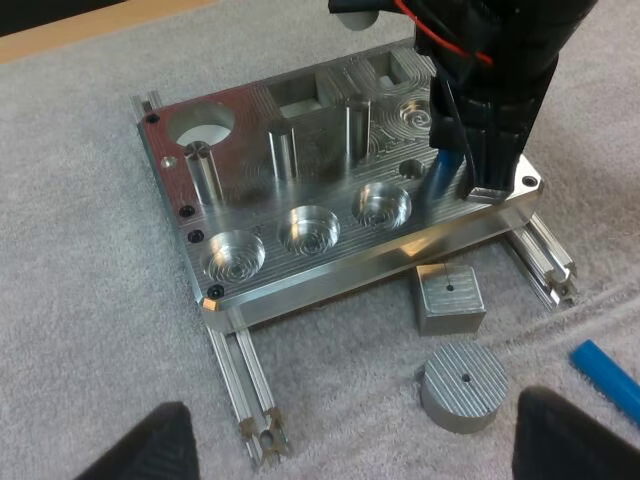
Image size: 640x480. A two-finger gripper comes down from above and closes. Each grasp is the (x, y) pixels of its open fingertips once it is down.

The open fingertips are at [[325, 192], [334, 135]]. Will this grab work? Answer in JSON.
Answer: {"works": false, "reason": "misses"}

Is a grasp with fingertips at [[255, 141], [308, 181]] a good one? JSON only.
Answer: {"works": true}

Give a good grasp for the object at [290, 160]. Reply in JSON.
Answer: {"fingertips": [[255, 161], [311, 155]]}

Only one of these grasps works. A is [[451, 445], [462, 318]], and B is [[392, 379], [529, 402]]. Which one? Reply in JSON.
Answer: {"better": "B", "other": "blocked"}

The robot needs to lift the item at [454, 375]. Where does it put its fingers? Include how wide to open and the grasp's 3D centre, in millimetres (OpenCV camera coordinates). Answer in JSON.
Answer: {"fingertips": [[406, 366], [515, 418]], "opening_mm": 72, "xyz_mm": [80, 88, 385]}

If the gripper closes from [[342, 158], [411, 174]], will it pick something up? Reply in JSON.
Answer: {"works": false, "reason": "slips"}

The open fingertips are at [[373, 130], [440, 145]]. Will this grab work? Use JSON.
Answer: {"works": false, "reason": "finger_hits_object"}

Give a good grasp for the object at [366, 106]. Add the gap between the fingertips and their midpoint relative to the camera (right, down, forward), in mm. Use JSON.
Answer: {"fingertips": [[328, 135], [385, 136]], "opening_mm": 39, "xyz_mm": [17, -80, 423]}

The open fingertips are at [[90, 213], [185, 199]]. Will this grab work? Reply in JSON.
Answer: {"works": false, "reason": "finger_hits_object"}

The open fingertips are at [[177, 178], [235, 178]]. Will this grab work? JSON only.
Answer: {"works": true}

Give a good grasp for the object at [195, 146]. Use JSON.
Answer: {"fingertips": [[177, 189], [234, 174]]}

